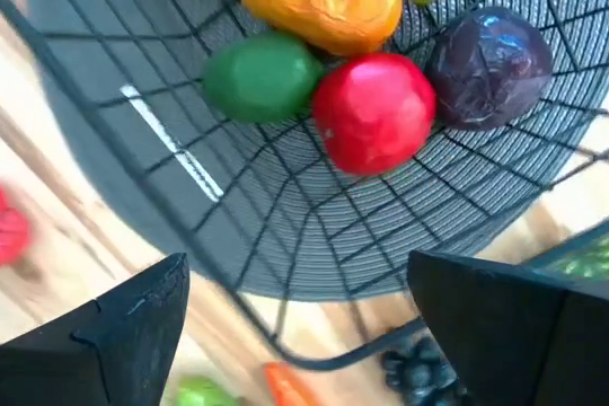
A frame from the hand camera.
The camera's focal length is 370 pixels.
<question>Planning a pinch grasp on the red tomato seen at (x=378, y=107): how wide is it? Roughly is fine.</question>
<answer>Around 6 cm.</answer>
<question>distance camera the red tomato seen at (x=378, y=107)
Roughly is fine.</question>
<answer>Around 18 cm.</answer>
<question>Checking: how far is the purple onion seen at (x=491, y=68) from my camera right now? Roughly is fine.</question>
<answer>Around 19 cm.</answer>
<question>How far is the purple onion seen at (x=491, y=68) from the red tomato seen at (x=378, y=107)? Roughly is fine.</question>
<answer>Around 6 cm.</answer>
